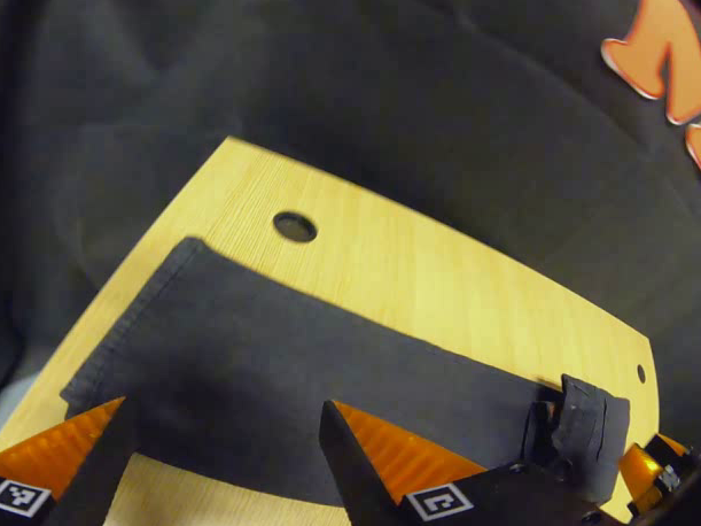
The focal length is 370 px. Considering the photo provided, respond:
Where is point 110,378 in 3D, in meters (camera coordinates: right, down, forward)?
(-0.174, 0.104, 0.221)

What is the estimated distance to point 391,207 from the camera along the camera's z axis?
561mm

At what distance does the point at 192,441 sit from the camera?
22.3cm

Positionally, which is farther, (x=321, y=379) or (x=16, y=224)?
(x=16, y=224)

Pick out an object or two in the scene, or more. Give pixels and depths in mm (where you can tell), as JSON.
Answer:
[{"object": "jeans", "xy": [302, 371], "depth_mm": 309}, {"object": "folded waist", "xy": [589, 423]}]

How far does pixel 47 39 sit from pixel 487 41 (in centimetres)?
60.3

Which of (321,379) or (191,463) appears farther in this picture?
(321,379)

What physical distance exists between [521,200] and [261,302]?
0.418 meters

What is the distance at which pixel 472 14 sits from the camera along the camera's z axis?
32.7 cm

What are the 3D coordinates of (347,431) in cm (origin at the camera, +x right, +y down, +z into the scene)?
(0.3, 7.3, 13.0)

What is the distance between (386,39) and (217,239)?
0.350 meters

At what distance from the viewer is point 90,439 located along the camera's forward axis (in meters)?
0.089

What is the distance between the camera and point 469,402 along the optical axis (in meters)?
0.351

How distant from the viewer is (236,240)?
1.257ft

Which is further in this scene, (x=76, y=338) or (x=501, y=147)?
(x=501, y=147)

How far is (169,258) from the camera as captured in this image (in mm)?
319

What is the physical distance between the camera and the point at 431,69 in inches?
15.64

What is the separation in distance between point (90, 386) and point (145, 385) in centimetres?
4.4
